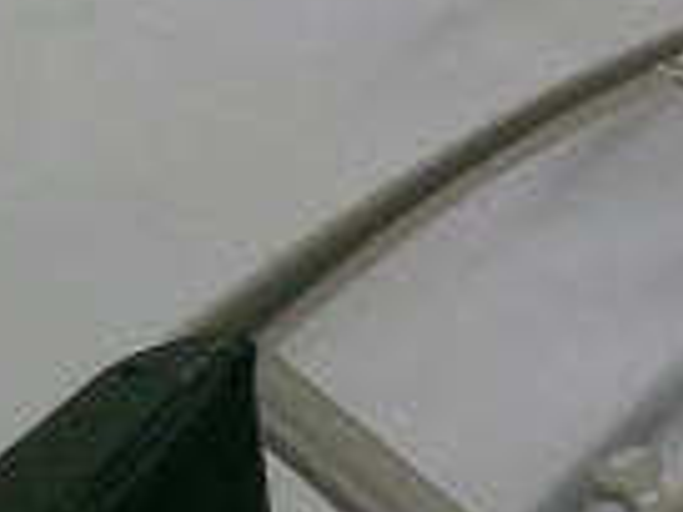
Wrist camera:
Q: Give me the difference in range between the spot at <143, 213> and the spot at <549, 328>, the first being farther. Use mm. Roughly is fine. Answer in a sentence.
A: Depth difference is 52 mm.
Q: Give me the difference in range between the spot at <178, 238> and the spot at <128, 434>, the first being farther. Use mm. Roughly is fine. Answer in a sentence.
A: Depth difference is 232 mm.
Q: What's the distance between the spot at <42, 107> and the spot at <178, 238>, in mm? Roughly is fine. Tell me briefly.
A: approx 75 mm
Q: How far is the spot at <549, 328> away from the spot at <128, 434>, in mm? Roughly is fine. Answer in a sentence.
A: I get 201 mm.
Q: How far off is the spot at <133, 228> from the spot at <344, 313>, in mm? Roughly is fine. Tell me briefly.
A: approx 69 mm
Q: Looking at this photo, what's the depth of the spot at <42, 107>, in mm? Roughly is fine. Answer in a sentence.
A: It's 361 mm away.
